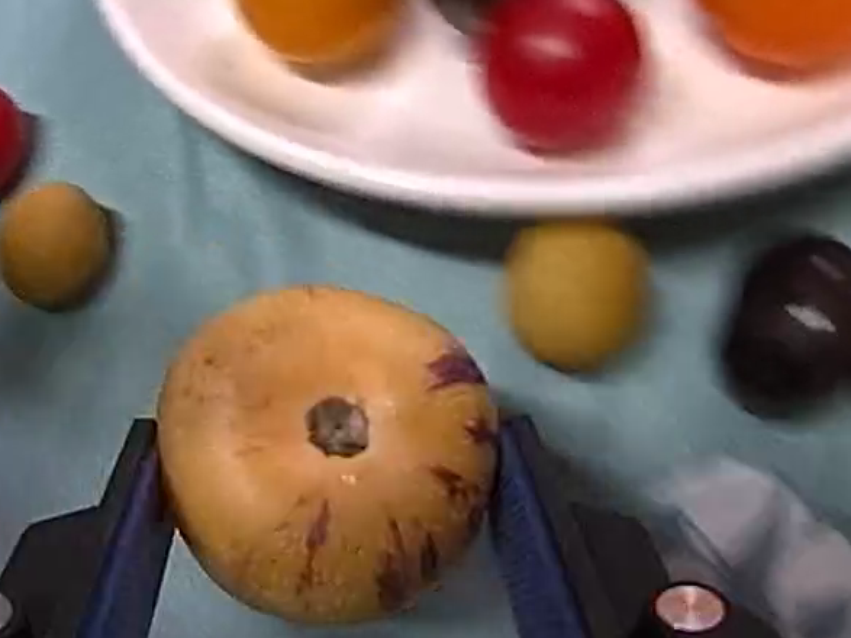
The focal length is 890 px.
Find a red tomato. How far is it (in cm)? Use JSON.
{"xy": [563, 44], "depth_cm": 15.2}
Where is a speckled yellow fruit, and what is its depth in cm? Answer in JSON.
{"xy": [570, 280], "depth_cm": 14.2}
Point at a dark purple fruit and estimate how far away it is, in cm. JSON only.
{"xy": [803, 325], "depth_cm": 12.6}
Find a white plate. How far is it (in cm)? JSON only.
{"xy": [409, 129], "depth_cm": 18.3}
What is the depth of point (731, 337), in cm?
13.5
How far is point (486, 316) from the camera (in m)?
0.166
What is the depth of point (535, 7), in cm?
15.5
